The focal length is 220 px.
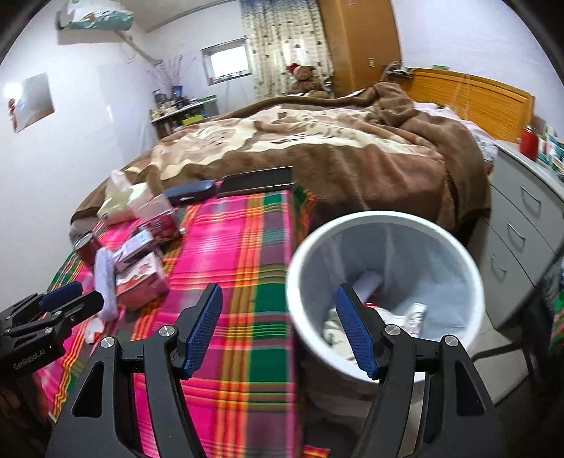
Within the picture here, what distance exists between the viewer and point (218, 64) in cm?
201.9

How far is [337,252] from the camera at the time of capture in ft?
1.029

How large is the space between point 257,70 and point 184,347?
2754mm

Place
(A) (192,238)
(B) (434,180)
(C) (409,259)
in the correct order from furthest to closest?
(B) (434,180) → (A) (192,238) → (C) (409,259)

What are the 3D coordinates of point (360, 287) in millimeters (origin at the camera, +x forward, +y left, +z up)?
(331, -138, -88)

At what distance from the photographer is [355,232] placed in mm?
307

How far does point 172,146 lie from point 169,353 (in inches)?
49.16

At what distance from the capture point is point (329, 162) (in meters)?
0.600

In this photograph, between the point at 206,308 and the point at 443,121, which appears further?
the point at 443,121

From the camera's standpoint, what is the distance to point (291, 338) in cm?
19.2

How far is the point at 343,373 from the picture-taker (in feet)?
0.484

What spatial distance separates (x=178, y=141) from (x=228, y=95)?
1.568 m

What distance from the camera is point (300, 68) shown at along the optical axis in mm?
1942

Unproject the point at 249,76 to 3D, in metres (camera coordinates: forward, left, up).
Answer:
(2.110, 0.327, 1.890)

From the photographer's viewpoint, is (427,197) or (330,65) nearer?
(427,197)

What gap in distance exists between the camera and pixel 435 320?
218mm

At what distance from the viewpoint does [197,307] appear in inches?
3.59

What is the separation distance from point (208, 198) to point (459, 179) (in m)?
0.712

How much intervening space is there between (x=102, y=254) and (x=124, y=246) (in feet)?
0.136

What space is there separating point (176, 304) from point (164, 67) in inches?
119.62

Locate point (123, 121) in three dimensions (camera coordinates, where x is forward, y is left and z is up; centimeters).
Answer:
(154.6, 151.5, 111.8)

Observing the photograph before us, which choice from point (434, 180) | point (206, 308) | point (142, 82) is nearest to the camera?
point (206, 308)

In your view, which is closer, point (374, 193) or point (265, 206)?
point (265, 206)
